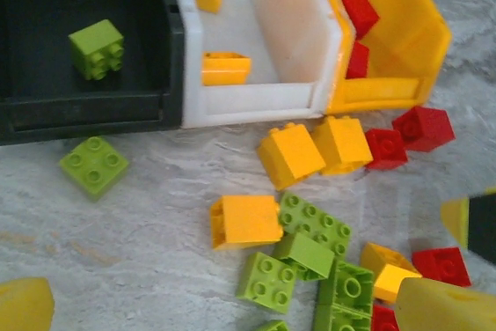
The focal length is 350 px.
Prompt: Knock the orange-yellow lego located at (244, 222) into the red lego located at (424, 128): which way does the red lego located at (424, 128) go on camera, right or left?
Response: right

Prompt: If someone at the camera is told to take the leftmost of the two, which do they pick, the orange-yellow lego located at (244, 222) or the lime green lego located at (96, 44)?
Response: the lime green lego

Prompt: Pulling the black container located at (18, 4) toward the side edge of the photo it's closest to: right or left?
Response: left

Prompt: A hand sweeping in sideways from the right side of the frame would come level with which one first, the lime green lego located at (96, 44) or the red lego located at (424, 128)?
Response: the red lego

